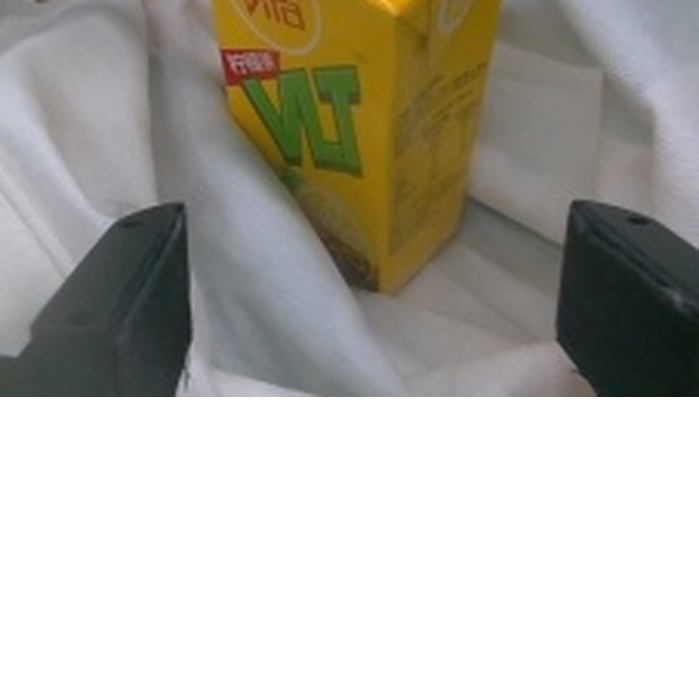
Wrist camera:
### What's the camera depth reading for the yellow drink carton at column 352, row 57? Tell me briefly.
Looks like 154 mm.

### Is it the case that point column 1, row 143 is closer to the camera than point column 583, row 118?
Yes.

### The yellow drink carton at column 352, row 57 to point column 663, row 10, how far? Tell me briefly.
74 mm or so.

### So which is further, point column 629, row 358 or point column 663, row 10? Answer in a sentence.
The more distant is point column 663, row 10.

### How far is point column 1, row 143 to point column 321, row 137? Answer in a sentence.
I'd say 82 mm.

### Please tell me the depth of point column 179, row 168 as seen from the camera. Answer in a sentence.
I'd say 191 mm.

